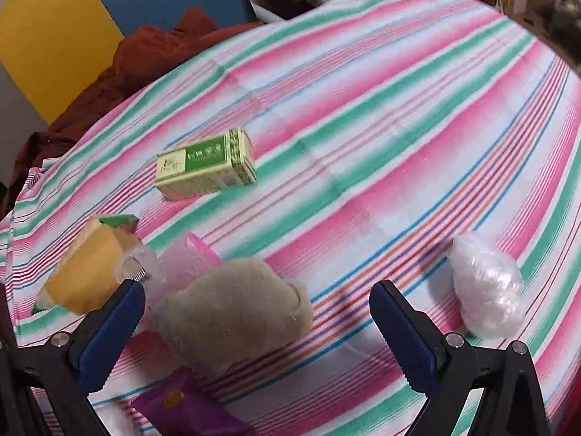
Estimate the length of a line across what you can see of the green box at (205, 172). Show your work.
Actual size ≈ 3.9 cm
Opposite edges: (198, 142), (210, 193)
Apparent size = √((210 − 198)² + (193 − 142)²) = 52 px
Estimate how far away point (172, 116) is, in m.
0.26
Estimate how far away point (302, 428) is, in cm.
11.3
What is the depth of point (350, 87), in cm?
21.2
